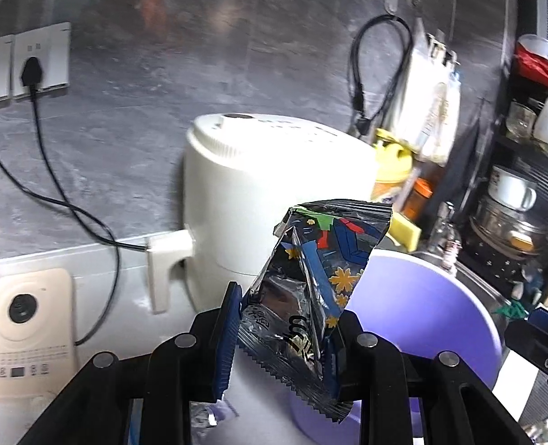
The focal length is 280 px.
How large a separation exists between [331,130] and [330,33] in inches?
8.54

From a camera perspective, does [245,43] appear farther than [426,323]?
Yes

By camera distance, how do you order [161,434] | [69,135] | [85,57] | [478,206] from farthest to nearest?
[478,206] > [69,135] > [85,57] > [161,434]

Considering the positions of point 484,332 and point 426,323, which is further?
point 426,323

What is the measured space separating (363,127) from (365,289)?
342 mm

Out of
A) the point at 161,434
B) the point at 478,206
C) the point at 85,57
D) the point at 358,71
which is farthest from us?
the point at 478,206

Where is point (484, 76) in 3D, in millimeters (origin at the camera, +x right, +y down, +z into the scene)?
(559, -385, 500)

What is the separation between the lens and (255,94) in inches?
16.03

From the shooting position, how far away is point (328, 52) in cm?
42.3

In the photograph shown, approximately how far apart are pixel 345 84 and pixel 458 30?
483mm

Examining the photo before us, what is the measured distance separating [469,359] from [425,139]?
50.2cm

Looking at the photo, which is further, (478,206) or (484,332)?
(478,206)

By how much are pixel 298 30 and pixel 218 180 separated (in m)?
0.324

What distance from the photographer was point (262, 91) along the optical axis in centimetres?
40.9

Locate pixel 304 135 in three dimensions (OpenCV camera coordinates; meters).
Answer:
(0.034, -0.097, 0.298)

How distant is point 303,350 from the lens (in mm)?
86

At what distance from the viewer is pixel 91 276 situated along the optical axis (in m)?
0.386

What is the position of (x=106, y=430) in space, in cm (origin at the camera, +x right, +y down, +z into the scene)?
(-3.9, 4.8, 4.1)

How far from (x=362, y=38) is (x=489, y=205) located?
49.1 cm

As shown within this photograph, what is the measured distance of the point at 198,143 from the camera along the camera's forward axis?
265 mm

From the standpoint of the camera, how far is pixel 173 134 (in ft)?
1.231

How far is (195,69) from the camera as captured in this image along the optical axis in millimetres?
339

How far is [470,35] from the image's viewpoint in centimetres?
49.0
